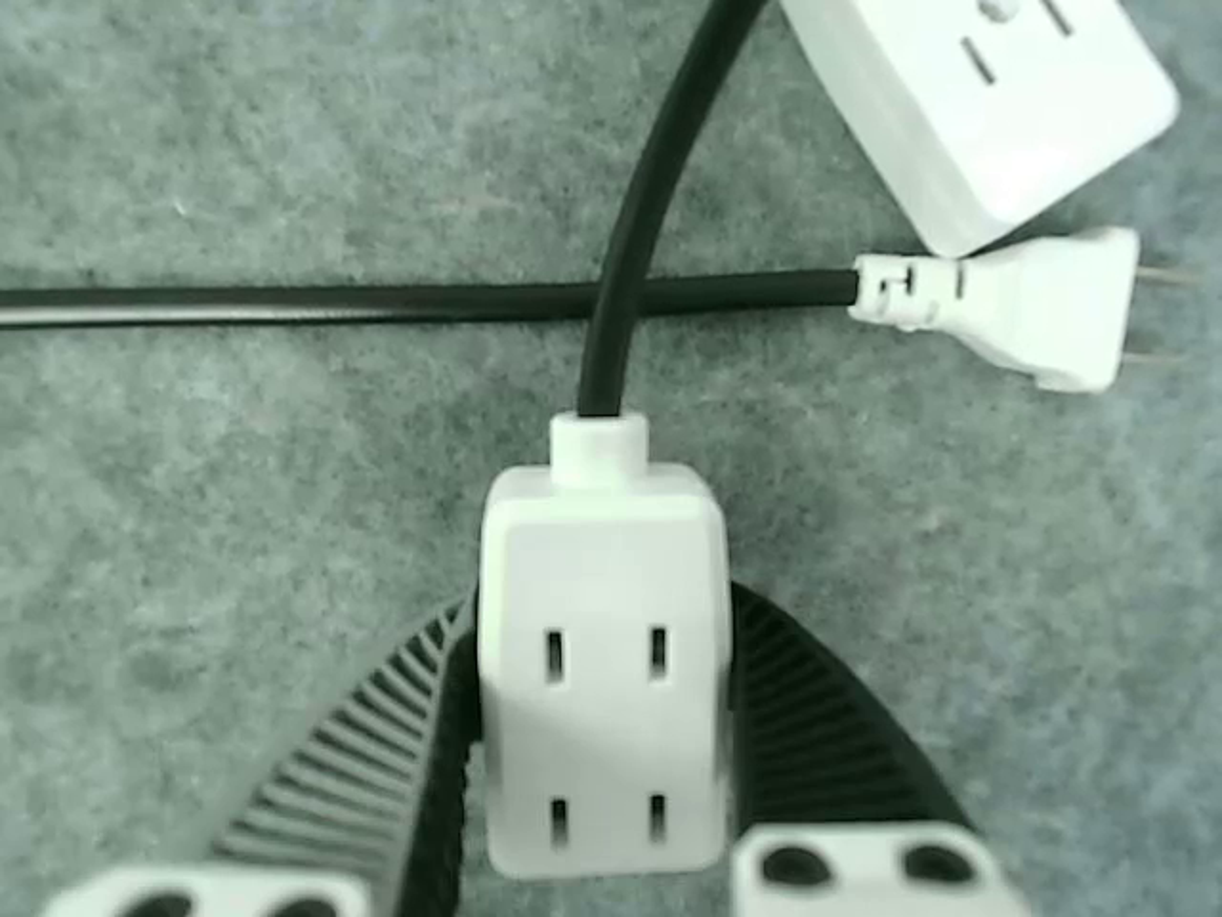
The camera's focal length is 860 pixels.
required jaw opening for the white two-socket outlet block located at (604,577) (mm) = 30
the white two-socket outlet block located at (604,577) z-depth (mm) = 101
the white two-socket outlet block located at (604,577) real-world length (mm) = 56
